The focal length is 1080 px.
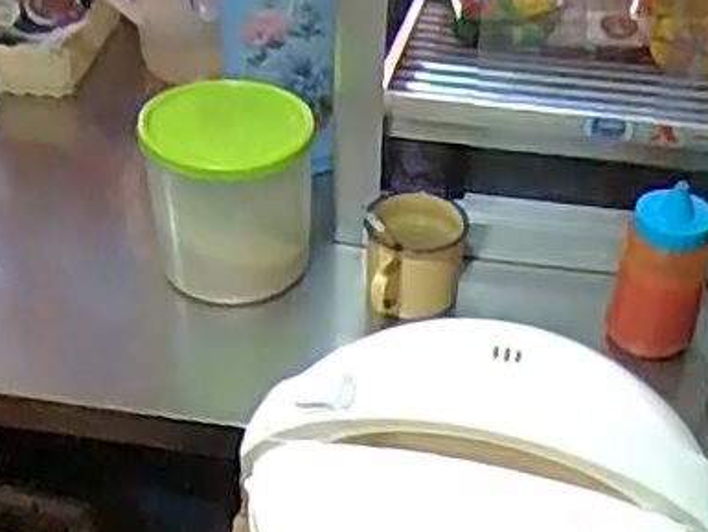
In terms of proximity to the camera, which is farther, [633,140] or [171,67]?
[171,67]

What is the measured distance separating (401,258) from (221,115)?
198 mm

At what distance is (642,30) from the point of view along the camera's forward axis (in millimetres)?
1032

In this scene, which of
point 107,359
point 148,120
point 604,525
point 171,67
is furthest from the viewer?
point 171,67

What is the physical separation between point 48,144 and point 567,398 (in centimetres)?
84.4

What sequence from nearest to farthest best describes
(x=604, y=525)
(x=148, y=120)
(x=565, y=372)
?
1. (x=604, y=525)
2. (x=565, y=372)
3. (x=148, y=120)

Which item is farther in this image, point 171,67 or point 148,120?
point 171,67

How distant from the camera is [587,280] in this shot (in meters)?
0.960

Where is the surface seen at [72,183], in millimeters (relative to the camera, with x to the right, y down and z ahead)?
(-326, -96, 1247)

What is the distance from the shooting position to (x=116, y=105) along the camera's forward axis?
1268 millimetres

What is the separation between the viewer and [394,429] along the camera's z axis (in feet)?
1.866

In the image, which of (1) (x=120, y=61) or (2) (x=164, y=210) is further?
(1) (x=120, y=61)

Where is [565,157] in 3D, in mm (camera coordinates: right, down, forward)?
(186, -95, 947)

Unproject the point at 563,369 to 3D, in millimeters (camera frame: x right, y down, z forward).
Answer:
(123, 60, 632)

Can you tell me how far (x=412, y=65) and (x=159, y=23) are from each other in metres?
0.292

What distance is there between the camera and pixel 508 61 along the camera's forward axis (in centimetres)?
104.4

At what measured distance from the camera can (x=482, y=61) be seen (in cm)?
106.5

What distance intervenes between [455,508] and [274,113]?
436mm

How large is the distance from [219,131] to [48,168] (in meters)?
0.444

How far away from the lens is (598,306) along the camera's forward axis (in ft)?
3.171

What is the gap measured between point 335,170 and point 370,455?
53.5 centimetres

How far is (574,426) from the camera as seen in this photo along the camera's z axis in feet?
1.853

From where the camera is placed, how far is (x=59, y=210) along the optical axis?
1.208 metres
